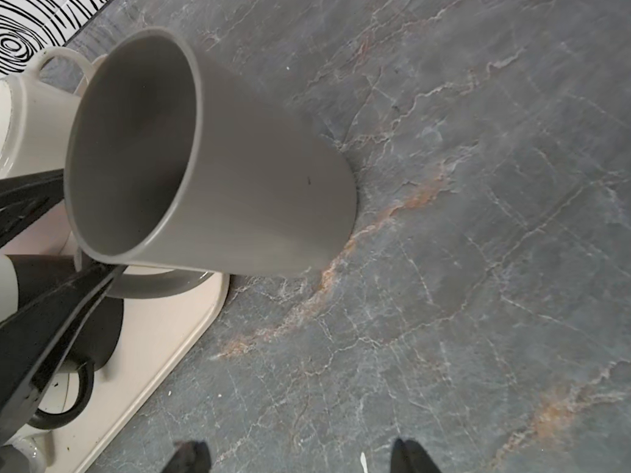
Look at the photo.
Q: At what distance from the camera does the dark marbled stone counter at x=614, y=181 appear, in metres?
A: 0.161 metres
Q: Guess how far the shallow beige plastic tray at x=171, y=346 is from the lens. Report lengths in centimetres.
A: 27.5 centimetres
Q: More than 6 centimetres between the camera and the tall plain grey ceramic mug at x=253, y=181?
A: Yes
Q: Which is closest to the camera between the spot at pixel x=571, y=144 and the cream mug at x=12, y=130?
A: The spot at pixel x=571, y=144
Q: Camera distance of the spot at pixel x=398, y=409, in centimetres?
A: 19.3 centimetres
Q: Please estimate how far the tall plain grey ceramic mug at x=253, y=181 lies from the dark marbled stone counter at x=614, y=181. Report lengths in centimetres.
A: 13.8 centimetres
